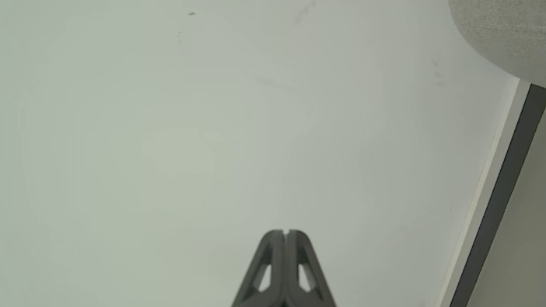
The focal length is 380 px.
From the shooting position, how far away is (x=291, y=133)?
64.6cm

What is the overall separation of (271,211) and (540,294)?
48.9 cm

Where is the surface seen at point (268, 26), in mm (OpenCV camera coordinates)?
(-6, -186, 599)

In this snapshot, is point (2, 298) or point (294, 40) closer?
point (294, 40)

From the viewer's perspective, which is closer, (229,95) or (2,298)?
(229,95)

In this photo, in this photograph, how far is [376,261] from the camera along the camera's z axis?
2.373 feet

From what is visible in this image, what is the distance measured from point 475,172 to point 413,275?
0.778ft

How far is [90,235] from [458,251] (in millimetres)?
711

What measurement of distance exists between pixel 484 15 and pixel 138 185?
1.860 ft

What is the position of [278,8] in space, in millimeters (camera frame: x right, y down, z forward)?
(9, -209, 591)

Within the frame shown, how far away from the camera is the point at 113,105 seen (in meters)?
0.631

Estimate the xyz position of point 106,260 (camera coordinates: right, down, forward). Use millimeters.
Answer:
(-321, 205, 717)

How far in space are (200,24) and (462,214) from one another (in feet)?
1.851

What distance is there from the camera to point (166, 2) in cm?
58.8

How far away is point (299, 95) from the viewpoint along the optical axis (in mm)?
629

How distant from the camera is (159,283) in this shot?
2.406 feet

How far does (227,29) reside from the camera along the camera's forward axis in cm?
60.0

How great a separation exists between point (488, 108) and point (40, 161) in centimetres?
76.0

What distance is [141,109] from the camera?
633mm

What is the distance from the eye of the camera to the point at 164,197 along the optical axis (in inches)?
26.75

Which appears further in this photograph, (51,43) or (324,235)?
(324,235)
